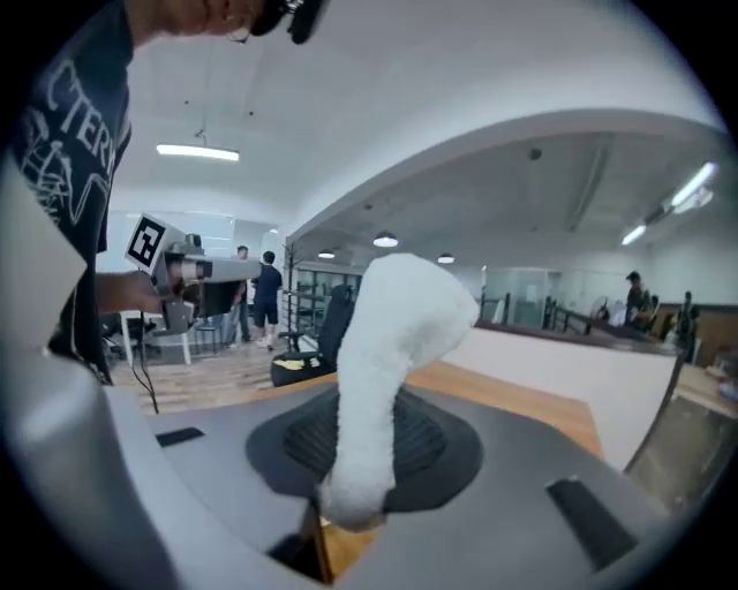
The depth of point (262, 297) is 3083 mm.
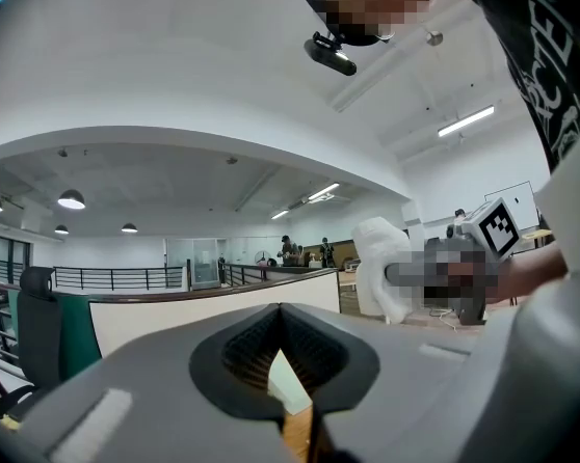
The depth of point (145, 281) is 5165 mm.
